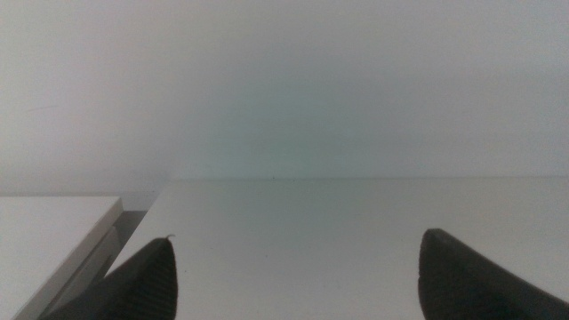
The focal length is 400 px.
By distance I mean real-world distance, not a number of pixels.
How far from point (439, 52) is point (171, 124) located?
410 mm

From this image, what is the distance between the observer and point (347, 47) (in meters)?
0.57

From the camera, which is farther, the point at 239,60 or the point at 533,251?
the point at 239,60

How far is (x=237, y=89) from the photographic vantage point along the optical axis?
1.962 ft

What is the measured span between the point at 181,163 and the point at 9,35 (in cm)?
30.2

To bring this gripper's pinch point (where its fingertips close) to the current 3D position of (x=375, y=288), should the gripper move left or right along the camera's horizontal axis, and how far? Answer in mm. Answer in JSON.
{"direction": "right", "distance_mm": 85}

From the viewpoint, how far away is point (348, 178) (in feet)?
2.14

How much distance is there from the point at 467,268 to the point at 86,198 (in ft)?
2.06

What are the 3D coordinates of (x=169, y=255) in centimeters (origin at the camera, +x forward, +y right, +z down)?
(11.3, -3.3, 2.6)

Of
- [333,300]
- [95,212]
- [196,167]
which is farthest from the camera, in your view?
[196,167]

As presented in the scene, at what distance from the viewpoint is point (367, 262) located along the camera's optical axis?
17.78 inches

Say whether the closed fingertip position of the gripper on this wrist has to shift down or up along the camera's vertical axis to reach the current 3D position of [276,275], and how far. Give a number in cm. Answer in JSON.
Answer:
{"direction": "down", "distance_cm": 9.4}

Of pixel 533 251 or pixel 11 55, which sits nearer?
pixel 533 251

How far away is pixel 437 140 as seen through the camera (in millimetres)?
620

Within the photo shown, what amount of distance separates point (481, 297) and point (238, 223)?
1.532 feet

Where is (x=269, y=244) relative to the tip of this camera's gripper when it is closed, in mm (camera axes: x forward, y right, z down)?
(369, -27, 72)

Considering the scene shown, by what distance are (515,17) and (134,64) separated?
21.05 inches

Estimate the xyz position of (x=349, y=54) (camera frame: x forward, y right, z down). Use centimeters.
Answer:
(57.3, 8.7, -15.3)

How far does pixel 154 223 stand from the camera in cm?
54.1

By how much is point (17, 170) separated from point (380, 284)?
60.7cm

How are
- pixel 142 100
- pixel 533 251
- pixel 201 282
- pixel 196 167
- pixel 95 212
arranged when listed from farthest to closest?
pixel 196 167
pixel 142 100
pixel 95 212
pixel 533 251
pixel 201 282

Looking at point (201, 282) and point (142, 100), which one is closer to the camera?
point (201, 282)

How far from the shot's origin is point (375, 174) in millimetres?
648

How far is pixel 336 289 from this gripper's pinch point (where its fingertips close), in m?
0.31

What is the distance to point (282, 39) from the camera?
1.860ft

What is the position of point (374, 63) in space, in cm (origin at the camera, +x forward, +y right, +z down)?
(57.7, 12.3, -14.1)

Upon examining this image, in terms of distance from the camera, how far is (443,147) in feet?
2.05
